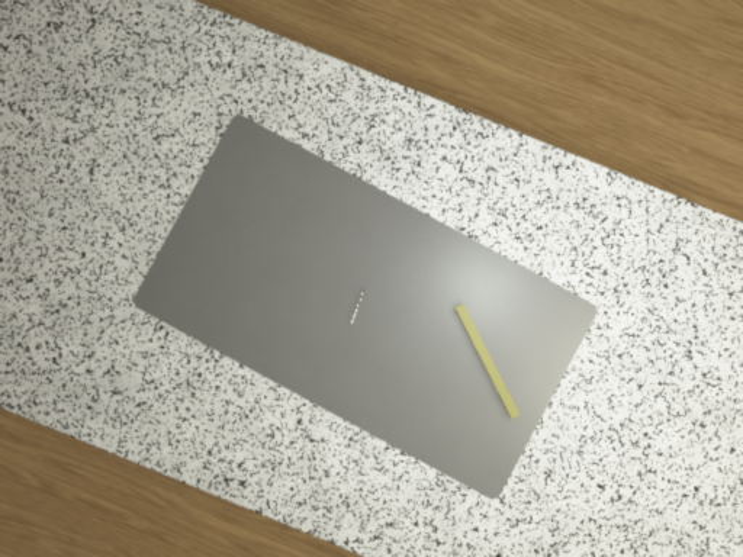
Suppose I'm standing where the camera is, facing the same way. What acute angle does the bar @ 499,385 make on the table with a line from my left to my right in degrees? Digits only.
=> 63
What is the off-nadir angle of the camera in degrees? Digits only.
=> 1
